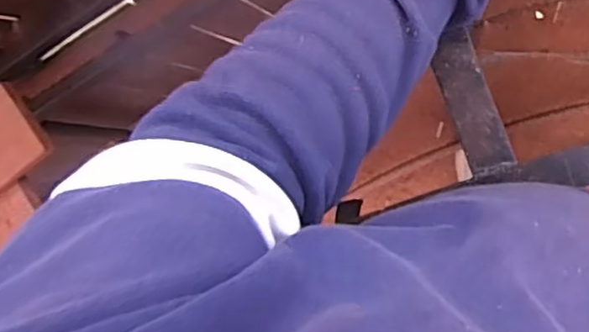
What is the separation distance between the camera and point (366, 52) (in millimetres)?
364

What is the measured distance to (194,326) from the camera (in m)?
0.230

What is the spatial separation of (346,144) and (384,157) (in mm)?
964

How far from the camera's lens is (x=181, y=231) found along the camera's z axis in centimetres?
28.3

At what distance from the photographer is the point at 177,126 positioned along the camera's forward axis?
0.349 meters

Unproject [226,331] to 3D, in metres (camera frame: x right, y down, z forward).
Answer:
(-0.021, 0.056, 0.241)

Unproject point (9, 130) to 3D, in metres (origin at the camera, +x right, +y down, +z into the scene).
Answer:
(-0.205, -0.030, 0.533)

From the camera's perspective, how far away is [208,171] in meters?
0.316

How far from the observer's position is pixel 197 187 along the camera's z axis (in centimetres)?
30.4

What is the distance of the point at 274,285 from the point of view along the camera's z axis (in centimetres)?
26.5

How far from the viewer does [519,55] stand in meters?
1.186

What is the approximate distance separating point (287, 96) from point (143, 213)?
0.320 feet

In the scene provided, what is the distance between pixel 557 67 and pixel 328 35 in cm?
93.9

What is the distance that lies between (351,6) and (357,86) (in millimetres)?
46

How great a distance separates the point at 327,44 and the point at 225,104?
2.53 inches

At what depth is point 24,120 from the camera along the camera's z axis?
534 mm

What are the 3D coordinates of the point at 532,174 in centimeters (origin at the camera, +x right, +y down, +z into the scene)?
(17.1, 0.7, 44.7)
